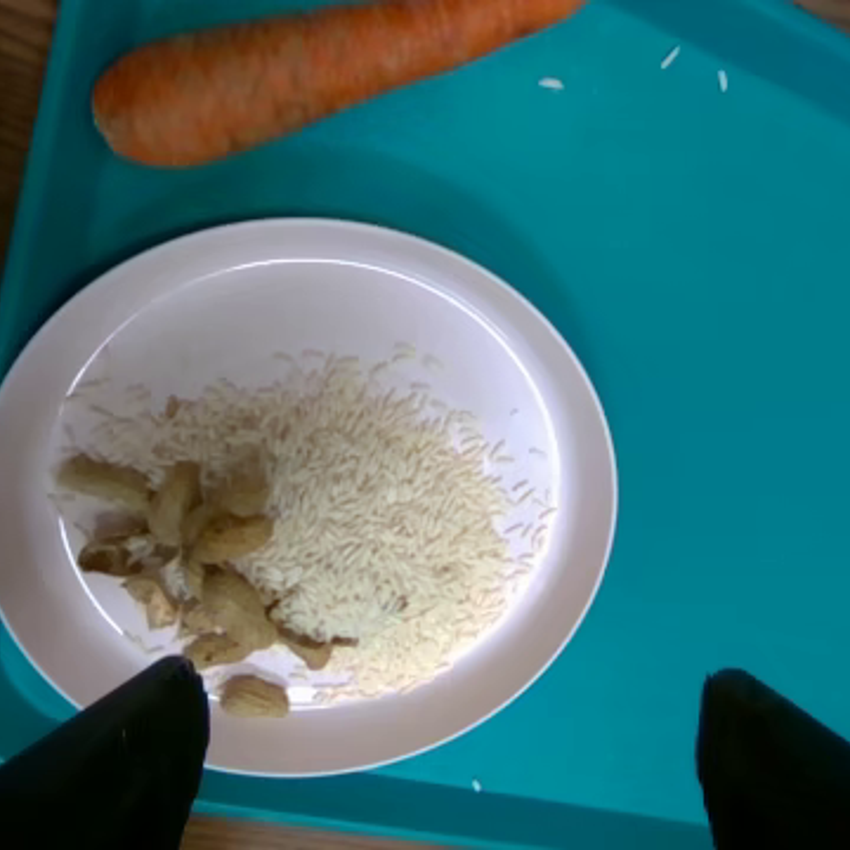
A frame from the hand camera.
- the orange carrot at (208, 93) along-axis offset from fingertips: 5 inches.
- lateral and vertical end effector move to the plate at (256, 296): Left 2 inches, then up 0 inches.
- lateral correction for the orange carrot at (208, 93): Left.
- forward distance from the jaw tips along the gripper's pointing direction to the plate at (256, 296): 5 inches.
